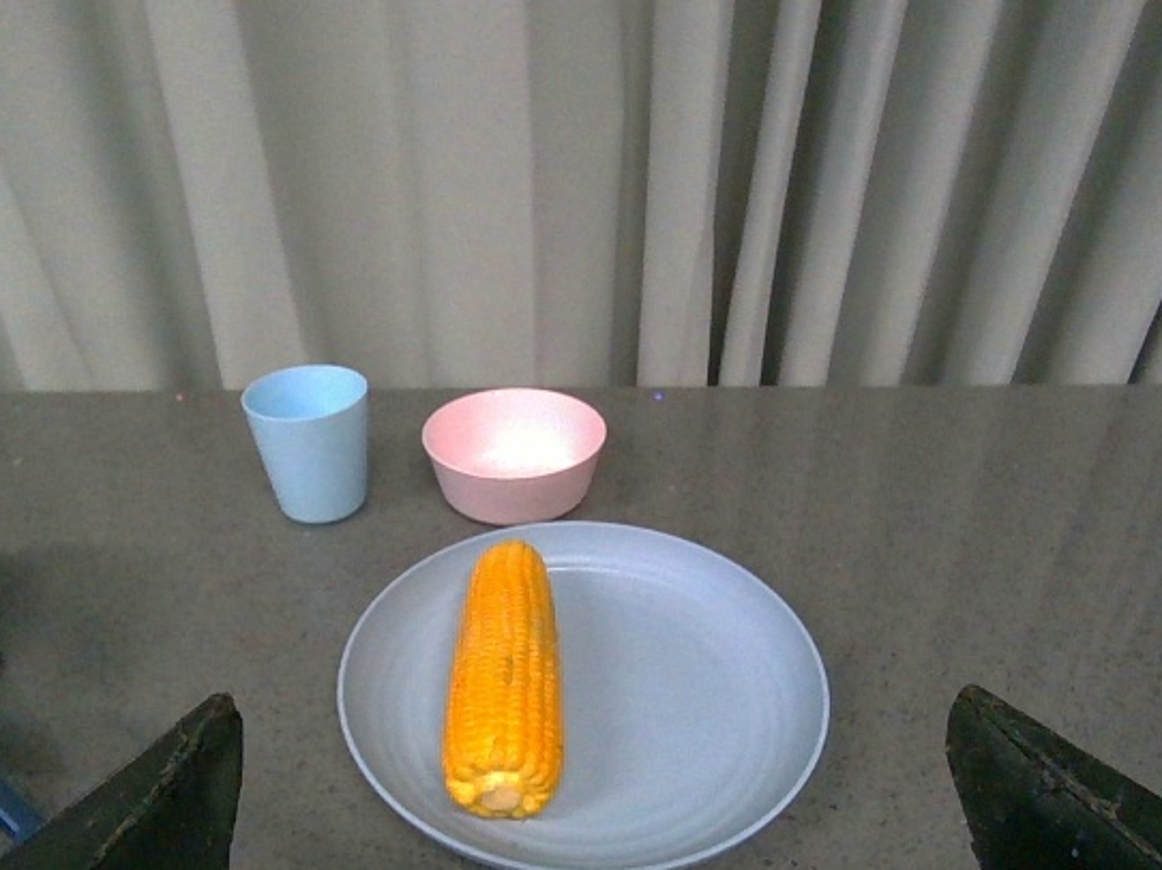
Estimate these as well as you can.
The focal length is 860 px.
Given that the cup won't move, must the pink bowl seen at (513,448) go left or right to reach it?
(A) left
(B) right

(A) left

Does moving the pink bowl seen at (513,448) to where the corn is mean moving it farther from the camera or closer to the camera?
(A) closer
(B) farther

(A) closer

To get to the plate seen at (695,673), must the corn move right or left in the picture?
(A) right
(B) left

(A) right

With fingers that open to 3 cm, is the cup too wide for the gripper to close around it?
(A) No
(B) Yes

(B) Yes

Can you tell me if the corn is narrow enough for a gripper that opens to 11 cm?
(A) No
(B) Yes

(B) Yes

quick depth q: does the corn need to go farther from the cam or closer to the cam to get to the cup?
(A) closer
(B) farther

(B) farther

